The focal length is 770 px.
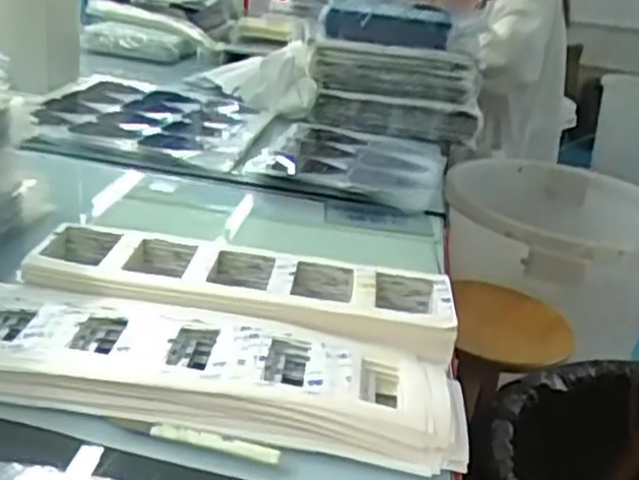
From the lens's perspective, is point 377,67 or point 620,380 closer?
point 620,380

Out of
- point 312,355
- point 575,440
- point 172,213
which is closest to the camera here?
point 312,355

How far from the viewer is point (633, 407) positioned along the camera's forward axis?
1.03 meters

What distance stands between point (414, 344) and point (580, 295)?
1.16 m

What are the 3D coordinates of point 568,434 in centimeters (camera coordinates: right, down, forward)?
(32.4, 25.4, 100.7)

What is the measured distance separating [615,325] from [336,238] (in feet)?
3.76

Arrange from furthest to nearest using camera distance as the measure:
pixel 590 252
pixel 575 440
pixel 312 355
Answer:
pixel 590 252 → pixel 575 440 → pixel 312 355

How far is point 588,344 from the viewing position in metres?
1.69

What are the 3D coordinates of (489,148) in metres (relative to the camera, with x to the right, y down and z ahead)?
(0.519, -0.278, 2.356)

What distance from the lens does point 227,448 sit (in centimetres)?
44.1

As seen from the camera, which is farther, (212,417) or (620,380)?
(620,380)

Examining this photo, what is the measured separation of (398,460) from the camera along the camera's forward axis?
45.4cm

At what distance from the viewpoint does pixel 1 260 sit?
636 millimetres

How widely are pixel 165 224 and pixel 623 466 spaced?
2.277ft

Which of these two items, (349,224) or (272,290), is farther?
(349,224)

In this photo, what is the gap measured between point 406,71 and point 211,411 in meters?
1.06

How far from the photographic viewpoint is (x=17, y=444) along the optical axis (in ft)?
1.40

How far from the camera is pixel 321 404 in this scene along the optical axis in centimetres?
46.3

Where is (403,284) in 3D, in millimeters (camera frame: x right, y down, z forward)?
(68, 36, 620)

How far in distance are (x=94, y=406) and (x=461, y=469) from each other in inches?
8.84

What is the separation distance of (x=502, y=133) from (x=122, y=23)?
4.065 ft

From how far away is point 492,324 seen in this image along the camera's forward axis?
4.895 ft

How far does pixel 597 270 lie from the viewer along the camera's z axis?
63.26 inches
